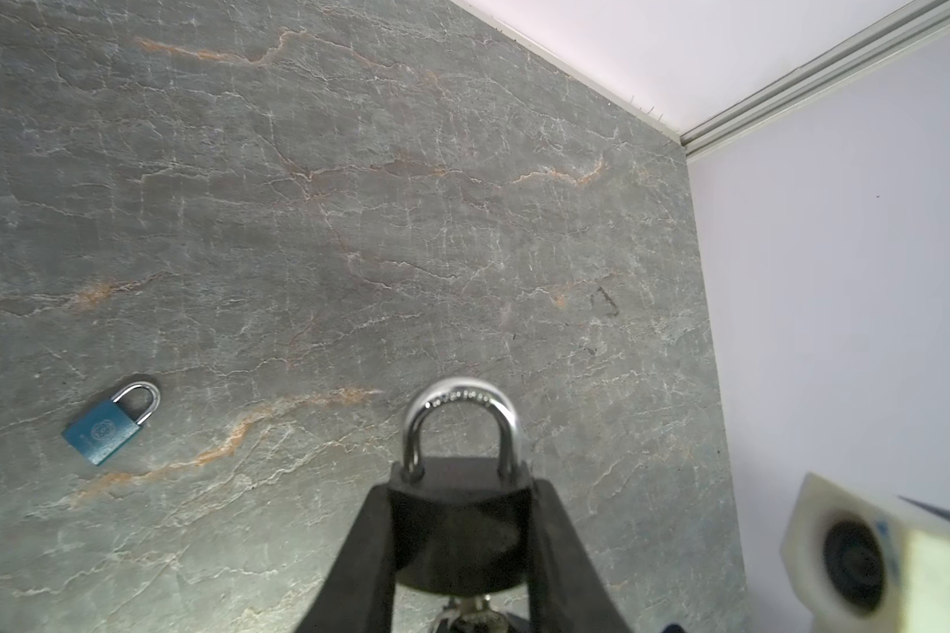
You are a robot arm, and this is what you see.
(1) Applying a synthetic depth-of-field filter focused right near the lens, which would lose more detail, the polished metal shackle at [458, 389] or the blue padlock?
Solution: the blue padlock
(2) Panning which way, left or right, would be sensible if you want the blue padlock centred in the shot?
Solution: left
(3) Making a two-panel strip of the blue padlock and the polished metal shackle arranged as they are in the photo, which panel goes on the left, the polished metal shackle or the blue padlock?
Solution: the blue padlock
